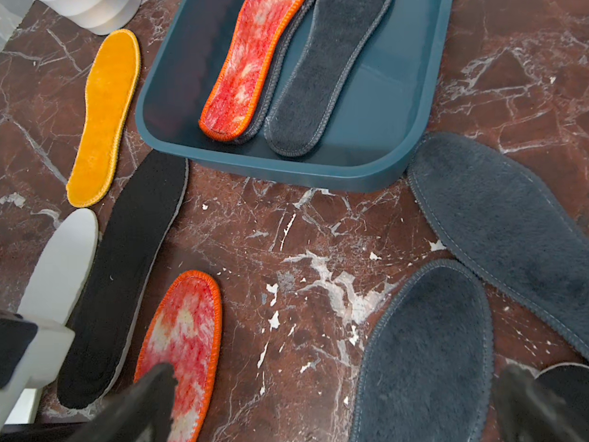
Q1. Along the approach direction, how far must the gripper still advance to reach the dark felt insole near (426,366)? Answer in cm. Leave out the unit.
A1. 8.5

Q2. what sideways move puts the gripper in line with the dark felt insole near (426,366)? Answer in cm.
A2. right 6.3

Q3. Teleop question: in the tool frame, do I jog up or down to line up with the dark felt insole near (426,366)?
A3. down

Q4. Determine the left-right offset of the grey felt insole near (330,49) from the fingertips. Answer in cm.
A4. left 0.4

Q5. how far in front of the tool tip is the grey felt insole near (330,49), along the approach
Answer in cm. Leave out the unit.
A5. 28.7

